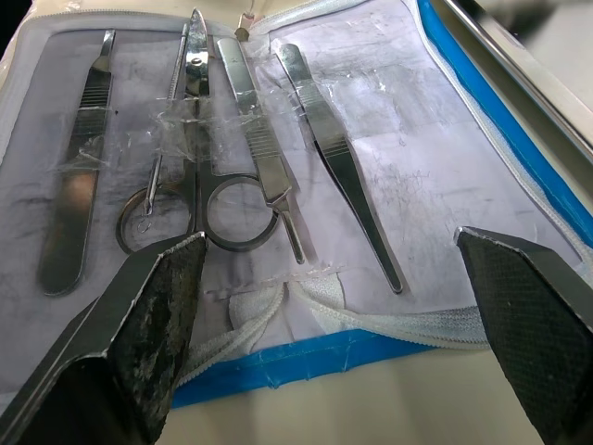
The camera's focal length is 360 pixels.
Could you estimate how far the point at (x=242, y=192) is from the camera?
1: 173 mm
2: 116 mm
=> 2
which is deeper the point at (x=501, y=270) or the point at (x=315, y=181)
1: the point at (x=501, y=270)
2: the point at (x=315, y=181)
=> 2
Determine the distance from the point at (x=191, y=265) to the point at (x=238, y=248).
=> 19 mm.
